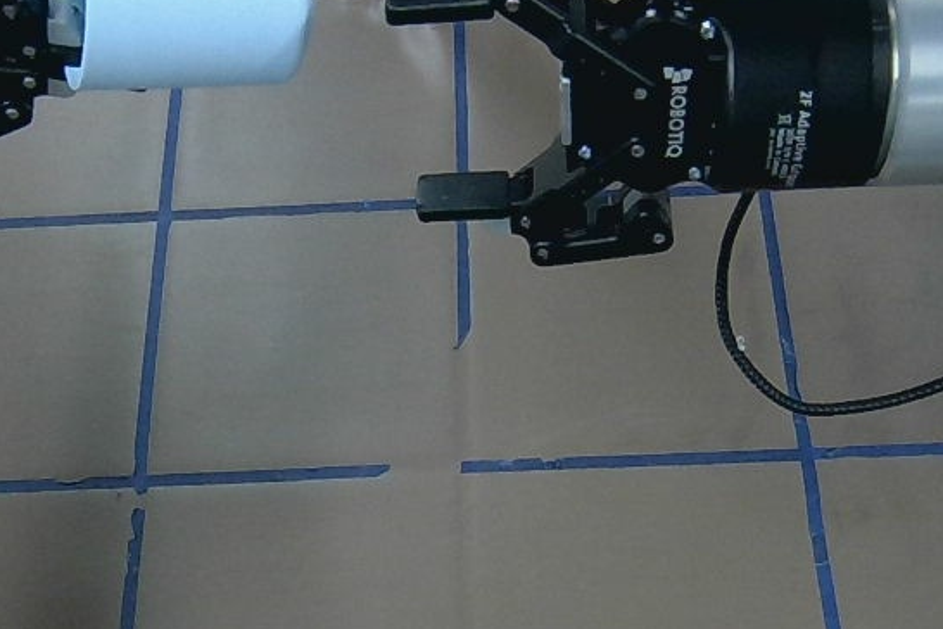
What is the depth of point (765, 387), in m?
0.898
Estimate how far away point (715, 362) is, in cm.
90.3
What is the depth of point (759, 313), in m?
0.926
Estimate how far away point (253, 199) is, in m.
0.993
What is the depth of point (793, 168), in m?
0.433
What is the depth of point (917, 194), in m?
0.956
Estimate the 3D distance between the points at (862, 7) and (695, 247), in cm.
53.8
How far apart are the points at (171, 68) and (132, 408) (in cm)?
50.4
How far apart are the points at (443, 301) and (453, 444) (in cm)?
12.4
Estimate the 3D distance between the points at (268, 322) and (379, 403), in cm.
11.6
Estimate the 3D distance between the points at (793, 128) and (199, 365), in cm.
60.2
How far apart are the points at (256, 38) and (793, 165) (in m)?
0.202
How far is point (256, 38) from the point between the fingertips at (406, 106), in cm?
6.1
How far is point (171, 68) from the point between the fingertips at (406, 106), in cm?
8.8
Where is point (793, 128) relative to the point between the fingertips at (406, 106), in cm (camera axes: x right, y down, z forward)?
13.5, 2.1, -4.3
